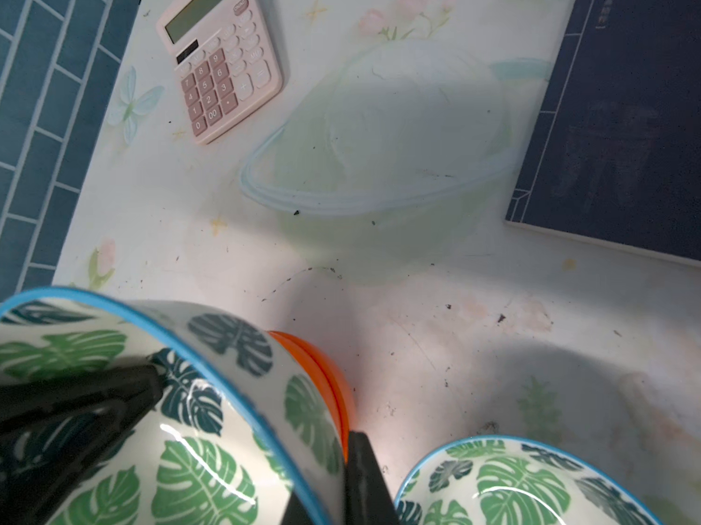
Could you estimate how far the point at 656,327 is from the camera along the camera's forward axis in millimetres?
180

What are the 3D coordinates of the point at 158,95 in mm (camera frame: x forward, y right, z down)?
(402, -254, -205)

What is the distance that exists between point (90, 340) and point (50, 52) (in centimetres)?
55.2

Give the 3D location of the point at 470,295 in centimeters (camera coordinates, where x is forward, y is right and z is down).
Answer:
(21.7, 7.9, 2.1)

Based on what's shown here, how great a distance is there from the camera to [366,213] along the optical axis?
0.256 meters

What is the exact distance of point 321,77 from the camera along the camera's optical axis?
0.974 ft

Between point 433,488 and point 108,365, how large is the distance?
0.169m

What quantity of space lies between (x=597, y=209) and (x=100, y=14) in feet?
2.160

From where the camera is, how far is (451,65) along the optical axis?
0.819 feet

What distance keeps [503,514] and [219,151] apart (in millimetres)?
368

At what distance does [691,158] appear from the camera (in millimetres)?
182

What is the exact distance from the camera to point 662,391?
17.5cm

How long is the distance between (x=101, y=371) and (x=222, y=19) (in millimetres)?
354

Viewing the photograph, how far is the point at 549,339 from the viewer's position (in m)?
0.197

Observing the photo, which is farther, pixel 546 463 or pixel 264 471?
pixel 546 463

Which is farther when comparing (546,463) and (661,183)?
(661,183)

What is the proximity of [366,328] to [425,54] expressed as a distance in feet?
0.687

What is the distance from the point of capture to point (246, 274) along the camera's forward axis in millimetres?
294

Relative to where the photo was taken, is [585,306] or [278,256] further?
[278,256]

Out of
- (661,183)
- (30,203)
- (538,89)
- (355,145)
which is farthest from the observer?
(30,203)

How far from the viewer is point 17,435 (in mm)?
81

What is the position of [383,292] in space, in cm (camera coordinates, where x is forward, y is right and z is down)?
(24.1, 2.4, 2.1)

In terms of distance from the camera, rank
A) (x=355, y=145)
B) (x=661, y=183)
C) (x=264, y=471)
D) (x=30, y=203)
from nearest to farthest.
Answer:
(x=264, y=471) → (x=661, y=183) → (x=355, y=145) → (x=30, y=203)
